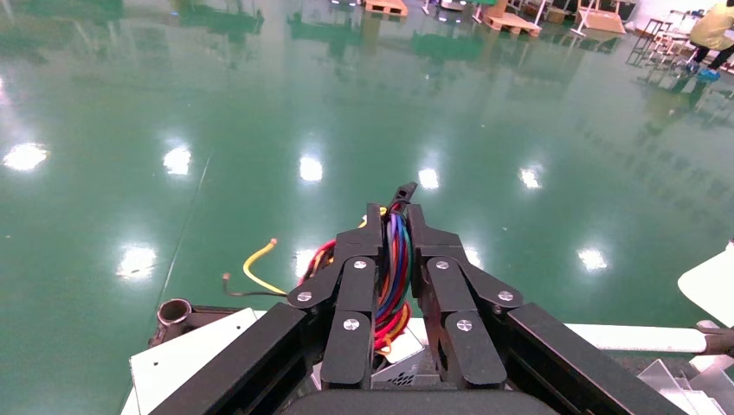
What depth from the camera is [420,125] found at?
271.4 centimetres

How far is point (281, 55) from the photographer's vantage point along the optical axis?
10.792 ft

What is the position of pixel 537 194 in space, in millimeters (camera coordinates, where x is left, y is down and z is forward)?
(-1023, -101, 2287)

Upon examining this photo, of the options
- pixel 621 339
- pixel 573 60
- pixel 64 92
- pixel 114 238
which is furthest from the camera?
pixel 573 60

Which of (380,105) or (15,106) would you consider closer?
(15,106)

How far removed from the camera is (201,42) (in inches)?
126.17

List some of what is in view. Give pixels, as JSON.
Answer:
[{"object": "power supply", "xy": [395, 373]}]

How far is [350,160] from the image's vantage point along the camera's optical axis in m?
2.185

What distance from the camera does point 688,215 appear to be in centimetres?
243.8

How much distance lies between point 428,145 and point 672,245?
152.6 centimetres

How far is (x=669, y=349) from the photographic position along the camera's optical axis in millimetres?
450

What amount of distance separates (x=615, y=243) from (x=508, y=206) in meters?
0.601

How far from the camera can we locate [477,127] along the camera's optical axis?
288.1 centimetres

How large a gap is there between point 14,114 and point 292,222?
162.9cm

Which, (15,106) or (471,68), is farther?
(471,68)

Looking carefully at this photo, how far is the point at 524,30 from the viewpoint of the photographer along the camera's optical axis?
19.907ft

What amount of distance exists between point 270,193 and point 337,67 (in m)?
1.935

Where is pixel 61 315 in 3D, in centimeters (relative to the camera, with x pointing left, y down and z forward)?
(99.6, 33.6, 121.0)
